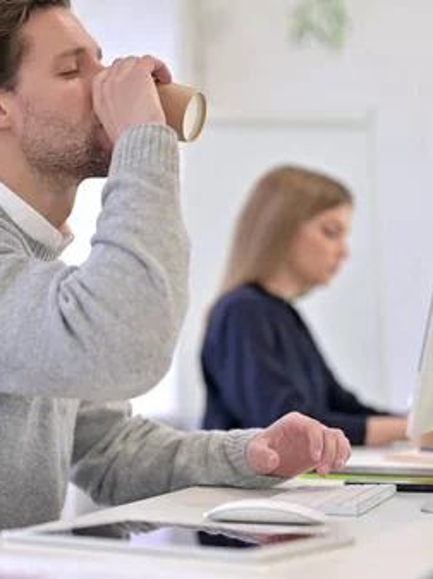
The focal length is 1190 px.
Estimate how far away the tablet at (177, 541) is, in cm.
101.9
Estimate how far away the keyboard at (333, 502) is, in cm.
139.2
